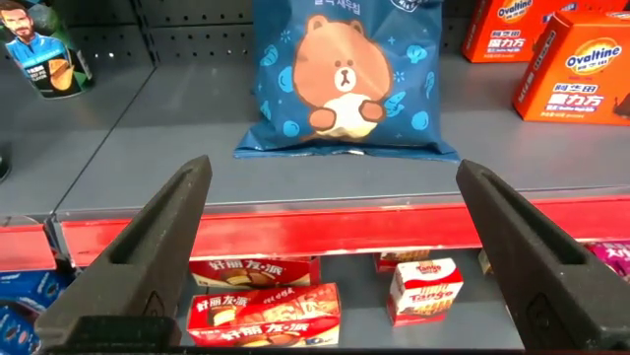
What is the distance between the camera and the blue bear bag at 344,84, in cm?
25 cm.

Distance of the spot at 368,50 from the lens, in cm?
25 cm.

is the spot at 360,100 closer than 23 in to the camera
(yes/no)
Yes.

